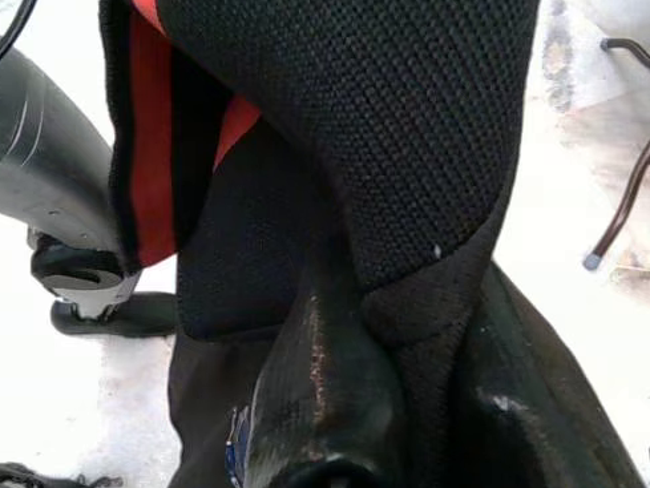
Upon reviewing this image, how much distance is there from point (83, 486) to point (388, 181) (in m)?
0.76

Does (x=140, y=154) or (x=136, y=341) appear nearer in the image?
(x=140, y=154)

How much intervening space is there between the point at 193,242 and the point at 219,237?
0.046ft

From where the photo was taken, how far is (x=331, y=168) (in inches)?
2.42

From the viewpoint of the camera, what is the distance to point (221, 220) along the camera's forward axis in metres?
0.13

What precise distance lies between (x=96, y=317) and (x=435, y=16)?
750mm

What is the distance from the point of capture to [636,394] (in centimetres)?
89.6

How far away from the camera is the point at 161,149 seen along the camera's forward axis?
0.13 m

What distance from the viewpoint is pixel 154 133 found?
12.6cm

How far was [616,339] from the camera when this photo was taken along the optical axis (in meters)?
0.93

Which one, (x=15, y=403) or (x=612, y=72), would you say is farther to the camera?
(x=612, y=72)

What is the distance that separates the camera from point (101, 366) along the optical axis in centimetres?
75.3

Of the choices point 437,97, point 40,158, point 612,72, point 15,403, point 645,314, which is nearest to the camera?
point 437,97

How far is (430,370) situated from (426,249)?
14mm

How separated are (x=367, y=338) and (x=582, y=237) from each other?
1.06 m

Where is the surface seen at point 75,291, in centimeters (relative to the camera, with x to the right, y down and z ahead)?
(-22.4, 4.3, 48.1)

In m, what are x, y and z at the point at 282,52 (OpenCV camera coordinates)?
(-0.005, -0.022, 0.061)

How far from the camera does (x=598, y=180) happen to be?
3.531 ft

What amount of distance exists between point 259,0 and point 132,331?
76.5 cm

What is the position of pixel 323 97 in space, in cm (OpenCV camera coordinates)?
(0.0, -1.6, 6.0)

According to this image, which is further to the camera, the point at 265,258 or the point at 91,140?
the point at 91,140

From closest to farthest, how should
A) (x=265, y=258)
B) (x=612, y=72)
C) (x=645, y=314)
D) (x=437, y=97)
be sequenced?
(x=437, y=97) → (x=265, y=258) → (x=645, y=314) → (x=612, y=72)

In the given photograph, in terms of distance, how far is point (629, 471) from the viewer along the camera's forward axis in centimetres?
6.1
